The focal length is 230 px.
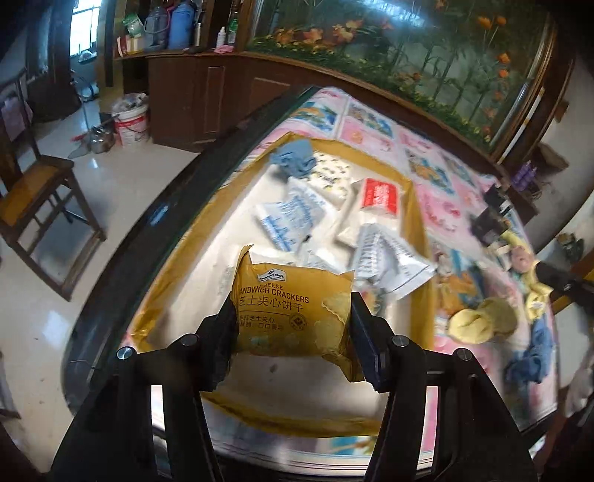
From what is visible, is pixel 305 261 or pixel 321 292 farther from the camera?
pixel 305 261

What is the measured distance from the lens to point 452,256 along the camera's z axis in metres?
0.270

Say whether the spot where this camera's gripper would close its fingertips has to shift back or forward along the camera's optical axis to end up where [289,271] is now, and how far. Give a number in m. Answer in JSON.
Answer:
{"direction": "back", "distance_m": 0.021}

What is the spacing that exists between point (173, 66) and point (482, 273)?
164.7 centimetres

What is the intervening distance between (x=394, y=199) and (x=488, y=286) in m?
0.224

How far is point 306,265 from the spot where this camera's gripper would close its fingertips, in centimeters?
5.7

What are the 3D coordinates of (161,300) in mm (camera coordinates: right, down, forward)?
(-86, 37, 127)

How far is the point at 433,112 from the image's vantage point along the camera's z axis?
3.395ft

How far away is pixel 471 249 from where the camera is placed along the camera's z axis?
11.66 inches

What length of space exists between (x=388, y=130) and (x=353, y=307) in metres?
0.559

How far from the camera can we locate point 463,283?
0.799 ft

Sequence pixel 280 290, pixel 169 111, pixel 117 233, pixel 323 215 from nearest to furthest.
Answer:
1. pixel 280 290
2. pixel 323 215
3. pixel 117 233
4. pixel 169 111

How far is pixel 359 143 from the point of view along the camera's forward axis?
392 millimetres

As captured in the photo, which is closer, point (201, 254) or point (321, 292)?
point (321, 292)

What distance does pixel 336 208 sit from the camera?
9.59 inches

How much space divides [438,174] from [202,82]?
1.337 meters

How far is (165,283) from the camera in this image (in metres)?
0.128

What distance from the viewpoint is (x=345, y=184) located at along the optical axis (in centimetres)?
25.0

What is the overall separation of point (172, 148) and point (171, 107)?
33.4 cm

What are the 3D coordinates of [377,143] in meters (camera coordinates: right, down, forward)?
(0.171, -0.204, 0.418)

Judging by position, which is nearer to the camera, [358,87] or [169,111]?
[358,87]

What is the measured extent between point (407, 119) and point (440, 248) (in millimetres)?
1165

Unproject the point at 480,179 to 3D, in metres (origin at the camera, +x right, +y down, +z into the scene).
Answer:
(0.624, -0.213, 0.555)

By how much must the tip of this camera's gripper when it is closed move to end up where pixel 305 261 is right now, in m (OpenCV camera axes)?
(0.009, -0.019, 0.057)

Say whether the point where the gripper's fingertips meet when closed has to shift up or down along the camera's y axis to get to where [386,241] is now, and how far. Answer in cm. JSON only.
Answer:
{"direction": "up", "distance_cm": 3.6}

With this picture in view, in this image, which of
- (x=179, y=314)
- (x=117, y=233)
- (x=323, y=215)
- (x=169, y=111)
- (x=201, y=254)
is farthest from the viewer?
(x=169, y=111)

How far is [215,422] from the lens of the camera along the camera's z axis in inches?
4.32
